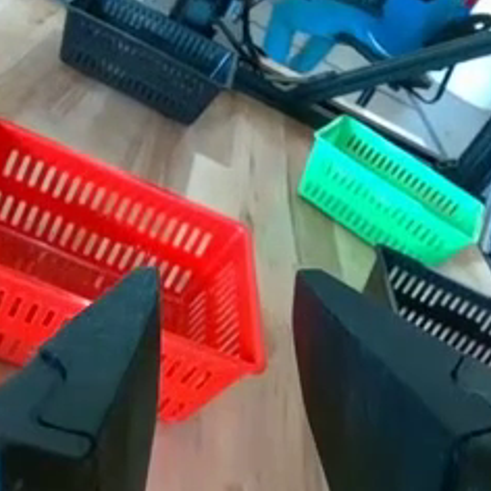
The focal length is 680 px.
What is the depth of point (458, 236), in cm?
53.5
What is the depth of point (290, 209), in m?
0.57
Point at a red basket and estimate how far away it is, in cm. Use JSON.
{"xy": [40, 221], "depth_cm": 37.4}
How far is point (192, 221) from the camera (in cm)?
37.2
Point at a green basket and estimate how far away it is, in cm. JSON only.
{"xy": [373, 188], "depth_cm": 55.7}
